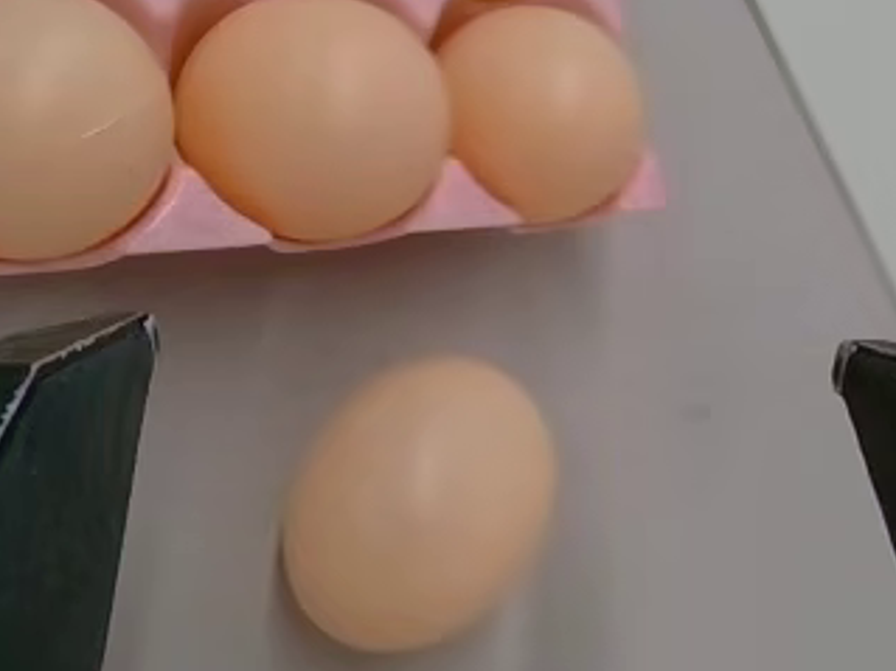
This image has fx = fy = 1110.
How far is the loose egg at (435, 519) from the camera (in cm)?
16.8
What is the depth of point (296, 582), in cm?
16.1
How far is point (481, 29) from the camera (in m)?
0.195
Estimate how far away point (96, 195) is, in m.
0.152
